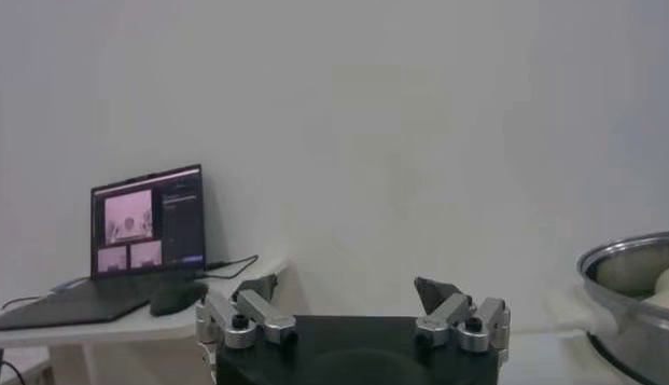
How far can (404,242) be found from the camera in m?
0.74

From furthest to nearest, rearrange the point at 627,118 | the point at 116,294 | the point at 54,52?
the point at 54,52 > the point at 116,294 > the point at 627,118

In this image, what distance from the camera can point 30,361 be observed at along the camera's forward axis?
1069mm

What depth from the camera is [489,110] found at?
690 mm

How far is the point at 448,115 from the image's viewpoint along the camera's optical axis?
71.2 centimetres

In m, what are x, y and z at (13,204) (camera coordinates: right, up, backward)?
(-0.990, -0.037, -1.078)

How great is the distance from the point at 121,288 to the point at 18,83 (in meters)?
0.78

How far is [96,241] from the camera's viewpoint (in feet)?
3.07

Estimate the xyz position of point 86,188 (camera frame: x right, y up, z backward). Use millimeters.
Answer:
(-701, 12, -993)

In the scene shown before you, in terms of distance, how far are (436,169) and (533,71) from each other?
25.0cm

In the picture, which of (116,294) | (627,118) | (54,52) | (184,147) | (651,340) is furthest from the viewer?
(54,52)

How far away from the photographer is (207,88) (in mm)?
872

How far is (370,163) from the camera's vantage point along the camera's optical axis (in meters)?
0.76

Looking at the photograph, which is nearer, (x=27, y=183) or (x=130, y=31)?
(x=130, y=31)

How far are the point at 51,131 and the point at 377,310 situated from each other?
105.0 cm

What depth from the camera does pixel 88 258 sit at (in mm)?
992

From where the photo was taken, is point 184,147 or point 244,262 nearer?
point 244,262

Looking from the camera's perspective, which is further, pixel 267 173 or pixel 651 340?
pixel 267 173

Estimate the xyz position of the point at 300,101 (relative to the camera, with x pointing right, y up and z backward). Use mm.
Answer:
(-78, 203, -802)

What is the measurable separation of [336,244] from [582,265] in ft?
1.56

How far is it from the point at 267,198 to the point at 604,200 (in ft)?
2.20

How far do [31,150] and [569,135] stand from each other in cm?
139.5

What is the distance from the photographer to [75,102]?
0.99 meters
